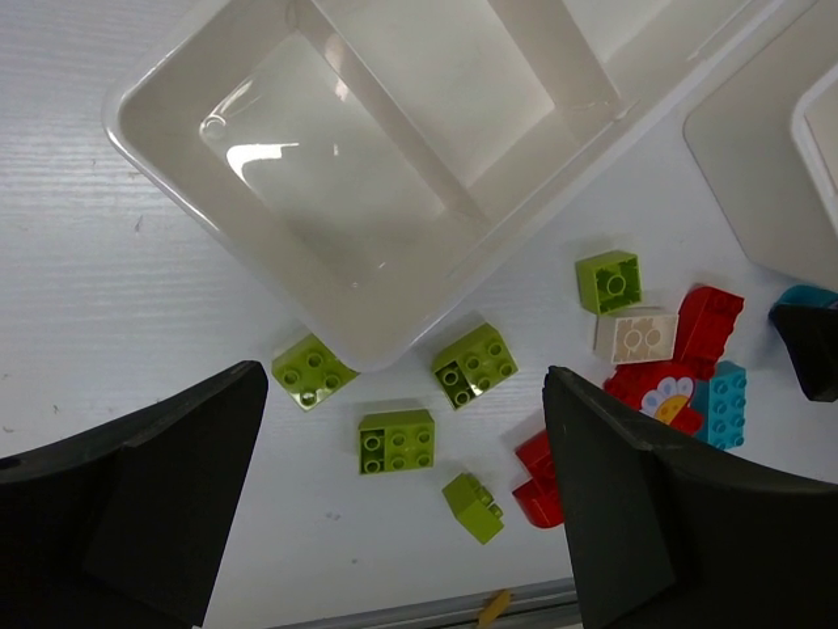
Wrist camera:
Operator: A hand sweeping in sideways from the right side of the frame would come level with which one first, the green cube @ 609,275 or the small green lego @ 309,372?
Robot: the green cube
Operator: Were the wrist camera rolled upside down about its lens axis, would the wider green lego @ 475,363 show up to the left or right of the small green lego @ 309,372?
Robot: left
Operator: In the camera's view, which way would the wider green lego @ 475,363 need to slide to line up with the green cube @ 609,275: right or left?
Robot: right
